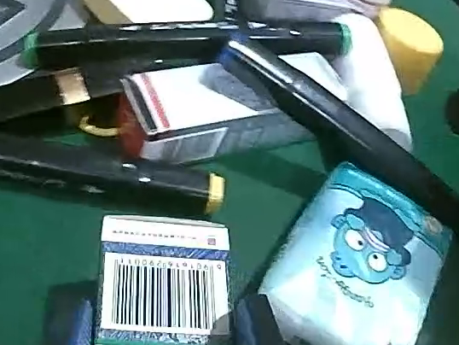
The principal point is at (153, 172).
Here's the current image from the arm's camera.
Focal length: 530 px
The camera defines the axes x right, y down, z forward. What's the position of the teal packet relative to it in cm?
(6.5, 3.5, 16.9)
